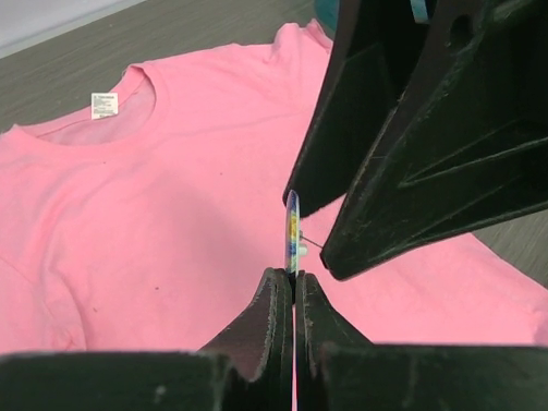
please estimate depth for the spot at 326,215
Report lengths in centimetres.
About 50.9 cm

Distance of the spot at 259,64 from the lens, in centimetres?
About 63.0 cm

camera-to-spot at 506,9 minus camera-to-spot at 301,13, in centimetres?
About -61.1 cm

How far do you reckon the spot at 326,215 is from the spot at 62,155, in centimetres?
About 31.1 cm

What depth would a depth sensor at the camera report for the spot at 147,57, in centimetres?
About 61.4 cm

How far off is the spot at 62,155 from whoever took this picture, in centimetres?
About 50.4 cm

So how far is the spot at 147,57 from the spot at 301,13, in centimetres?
About 26.6 cm

